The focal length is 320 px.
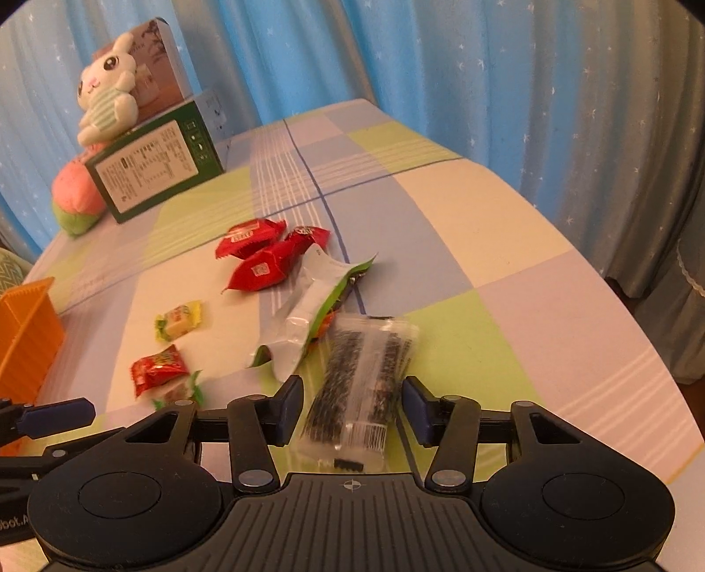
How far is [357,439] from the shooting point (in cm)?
14.0

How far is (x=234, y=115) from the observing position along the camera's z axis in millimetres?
597

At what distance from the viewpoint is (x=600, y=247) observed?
32.40 inches

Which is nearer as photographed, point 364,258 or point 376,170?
point 364,258

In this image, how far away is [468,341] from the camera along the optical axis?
18.5 cm

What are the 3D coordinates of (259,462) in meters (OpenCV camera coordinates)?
(-0.020, 0.034, 0.063)

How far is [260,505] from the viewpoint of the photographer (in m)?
0.049

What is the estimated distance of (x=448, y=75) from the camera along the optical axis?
1.895 feet

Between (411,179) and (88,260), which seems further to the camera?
(88,260)

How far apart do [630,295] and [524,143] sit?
0.780 metres

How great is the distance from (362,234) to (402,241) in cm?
3.6

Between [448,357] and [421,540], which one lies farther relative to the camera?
[448,357]

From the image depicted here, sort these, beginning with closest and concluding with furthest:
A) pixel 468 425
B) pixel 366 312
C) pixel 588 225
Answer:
pixel 468 425
pixel 366 312
pixel 588 225

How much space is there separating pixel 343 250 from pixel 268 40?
2.152 ft

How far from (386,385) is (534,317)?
106mm

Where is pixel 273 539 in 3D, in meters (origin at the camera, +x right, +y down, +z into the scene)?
(-0.012, 0.037, 0.041)

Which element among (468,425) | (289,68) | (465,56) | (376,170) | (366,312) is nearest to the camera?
(468,425)

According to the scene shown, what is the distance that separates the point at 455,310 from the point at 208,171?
41.4 cm

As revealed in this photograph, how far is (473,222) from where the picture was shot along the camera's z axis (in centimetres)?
25.4

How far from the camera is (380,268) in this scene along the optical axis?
240 mm

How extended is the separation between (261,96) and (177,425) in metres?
0.771

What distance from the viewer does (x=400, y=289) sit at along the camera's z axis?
223 mm

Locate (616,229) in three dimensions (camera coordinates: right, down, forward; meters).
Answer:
(0.803, -0.228, 0.741)
